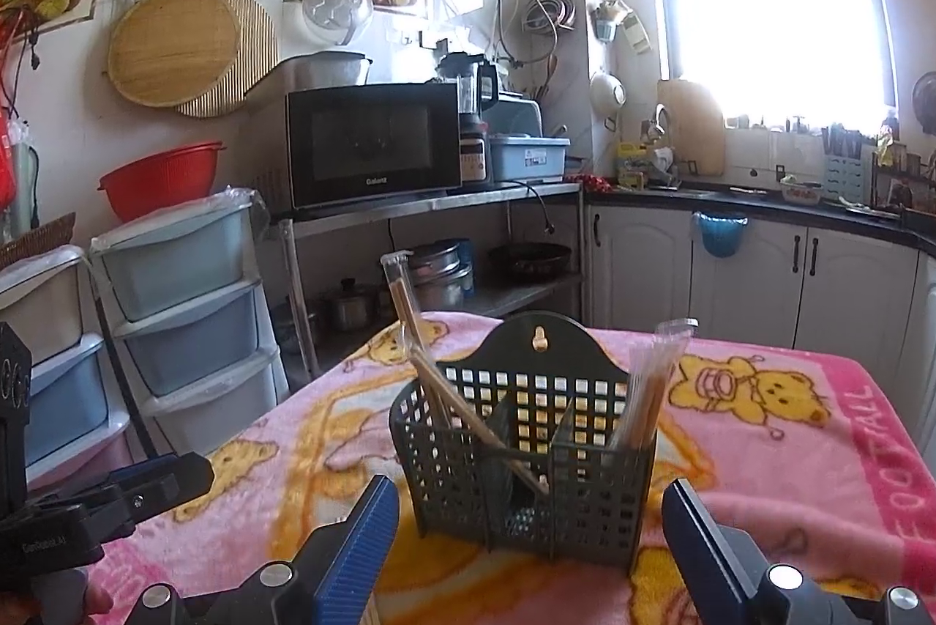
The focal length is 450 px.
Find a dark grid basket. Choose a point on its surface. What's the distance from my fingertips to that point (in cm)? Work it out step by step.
Where the fingertips would meet: pixel (534, 496), depth ≈ 12.9 cm
Dark grid basket: pixel (540, 381), depth ≈ 34.4 cm
Forward = object depth - fingertip depth = 34.4 - 12.9 = 21.5 cm
Right of the fingertips ≈ 0.7 cm
Down from the fingertips ≈ -3.0 cm
Distance = sqrt(forward^2 + right^2 + down^2) = sqrt(21.5^2 + 0.7^2 + (-3.0)^2) = 21.7 cm
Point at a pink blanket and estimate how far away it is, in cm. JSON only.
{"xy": [792, 447], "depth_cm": 41.0}
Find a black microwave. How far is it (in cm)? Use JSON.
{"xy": [345, 146], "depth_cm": 79.8}
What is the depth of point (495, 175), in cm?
131.9
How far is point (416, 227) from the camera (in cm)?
148.9
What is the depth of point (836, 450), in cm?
39.3
